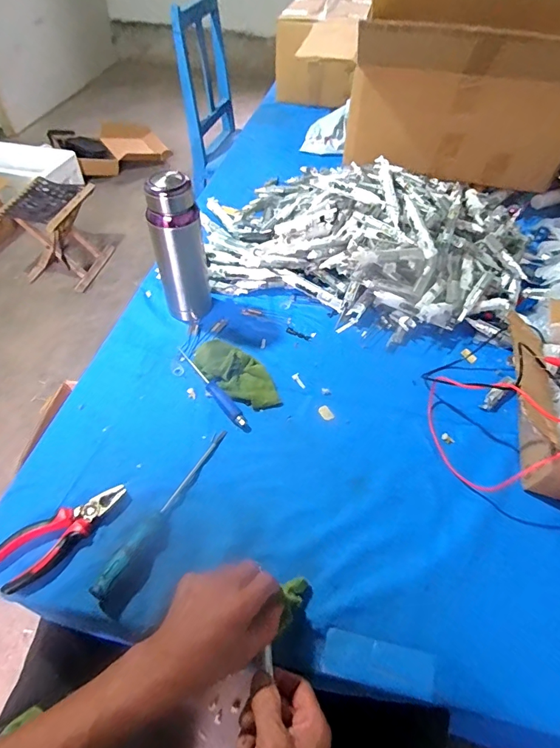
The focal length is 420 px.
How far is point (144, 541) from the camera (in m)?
0.52
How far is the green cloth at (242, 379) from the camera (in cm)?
66.3
